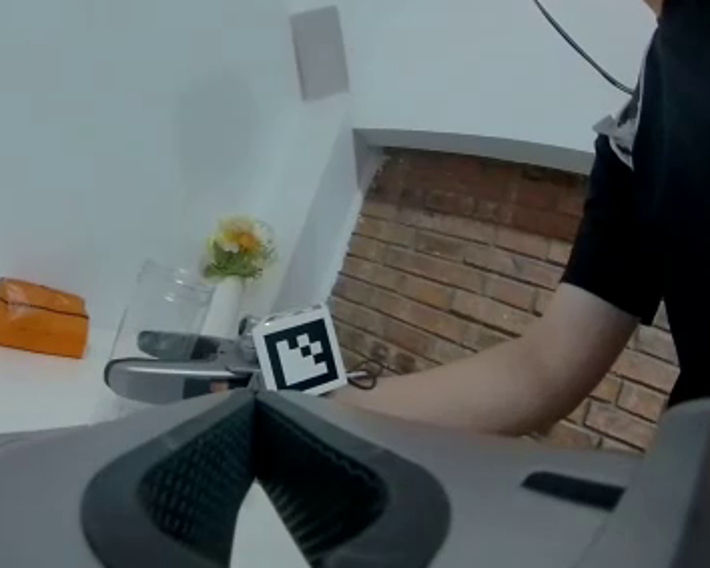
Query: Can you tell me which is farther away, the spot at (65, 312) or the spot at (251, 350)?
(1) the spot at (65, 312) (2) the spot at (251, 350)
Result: (1)
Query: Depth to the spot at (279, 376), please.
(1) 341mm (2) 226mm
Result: (2)
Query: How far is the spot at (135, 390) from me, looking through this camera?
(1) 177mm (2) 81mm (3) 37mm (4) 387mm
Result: (1)
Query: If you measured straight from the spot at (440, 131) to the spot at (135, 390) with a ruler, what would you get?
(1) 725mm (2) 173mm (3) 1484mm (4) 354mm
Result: (1)
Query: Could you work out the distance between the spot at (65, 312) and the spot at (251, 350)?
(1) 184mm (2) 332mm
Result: (2)
